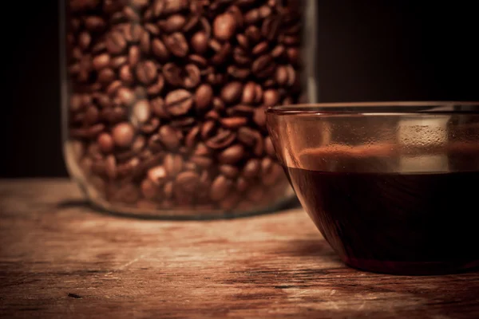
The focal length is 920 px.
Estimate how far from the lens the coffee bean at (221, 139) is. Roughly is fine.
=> ~33 cm
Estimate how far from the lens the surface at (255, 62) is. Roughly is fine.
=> ~33 cm
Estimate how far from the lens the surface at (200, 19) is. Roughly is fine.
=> ~32 cm
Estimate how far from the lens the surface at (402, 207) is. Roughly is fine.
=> ~26 cm
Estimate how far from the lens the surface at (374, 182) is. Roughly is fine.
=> ~26 cm
